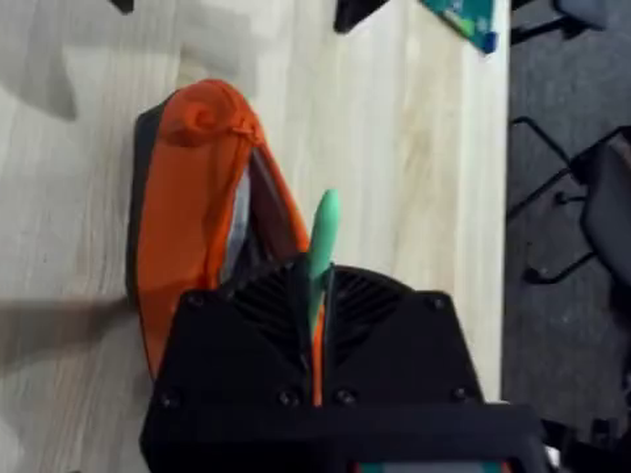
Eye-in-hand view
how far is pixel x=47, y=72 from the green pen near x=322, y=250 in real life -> 232 mm
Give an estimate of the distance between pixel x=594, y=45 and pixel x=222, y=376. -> 3701 mm
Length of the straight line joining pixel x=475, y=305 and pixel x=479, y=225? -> 91 mm
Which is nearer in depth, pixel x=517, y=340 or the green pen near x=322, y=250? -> the green pen near x=322, y=250
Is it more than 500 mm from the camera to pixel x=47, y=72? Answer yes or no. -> no
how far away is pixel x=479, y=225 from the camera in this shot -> 549 mm
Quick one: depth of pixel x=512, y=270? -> 2268 mm
